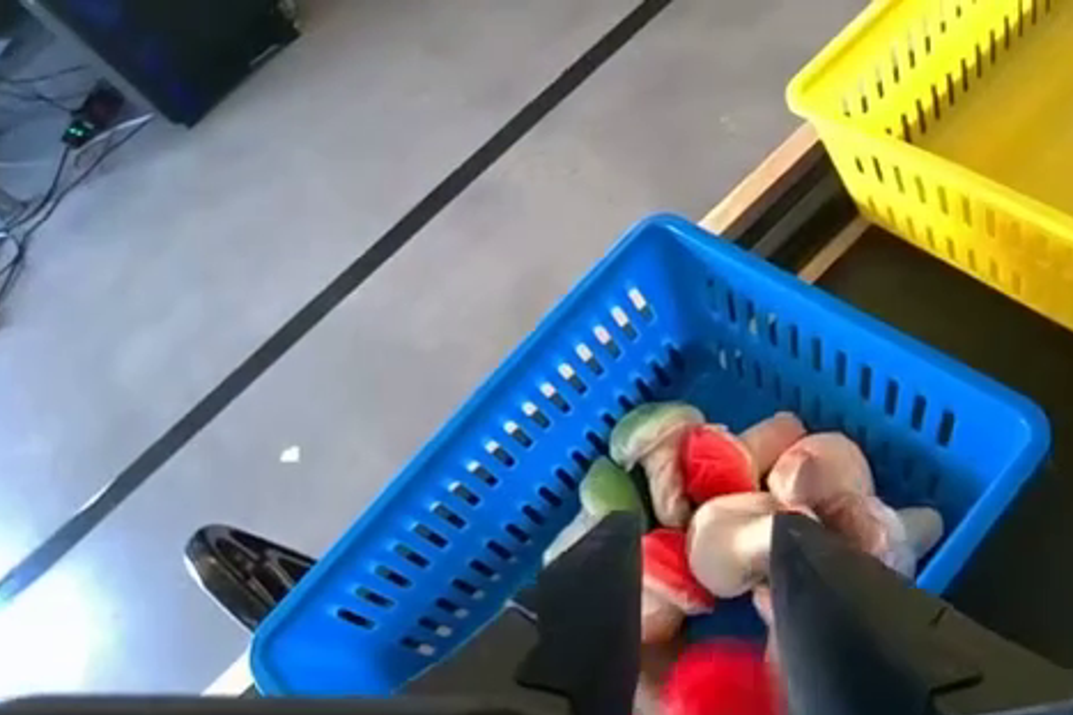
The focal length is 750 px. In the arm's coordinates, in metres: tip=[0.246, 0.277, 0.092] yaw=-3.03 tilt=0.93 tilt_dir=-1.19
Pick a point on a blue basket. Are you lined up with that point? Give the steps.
Blue basket: pixel (460, 497)
Going straight down, the gripper lands at: (814, 674)
Offset right in the image ≈ -0.083 m
Offset up in the image ≈ 0.044 m
Image right, in the arm's axes = (cos(yaw), sin(yaw)) = (cos(-3.03), sin(-3.03)) = (-0.994, -0.111)
Image up, in the arm's axes = (-sin(yaw), cos(yaw)) = (0.111, -0.994)
Move = offset right * image right + offset up * image up = -0.083 * (-0.994, -0.111) + 0.044 * (0.111, -0.994) = (0.087, -0.035) m
Goal = tip + move = (0.246, 0.277) + (0.087, -0.035) = (0.333, 0.242) m
Length of the move = sqrt(0.087^2 + (-0.035)^2) = 0.094 m
Lined up (within 0.02 m)? 0.094 >= 0.02, so no
